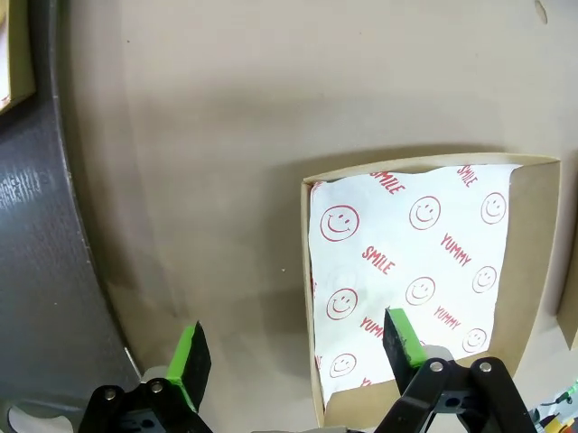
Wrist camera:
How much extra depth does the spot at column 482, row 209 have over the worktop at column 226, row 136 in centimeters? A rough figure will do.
2

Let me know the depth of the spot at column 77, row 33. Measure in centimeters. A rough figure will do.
11

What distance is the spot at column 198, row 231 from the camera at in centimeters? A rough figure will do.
15

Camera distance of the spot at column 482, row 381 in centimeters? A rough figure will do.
8

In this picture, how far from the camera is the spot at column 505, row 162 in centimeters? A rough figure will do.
14

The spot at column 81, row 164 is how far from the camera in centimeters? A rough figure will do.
13

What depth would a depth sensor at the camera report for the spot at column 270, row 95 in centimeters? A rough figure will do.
13

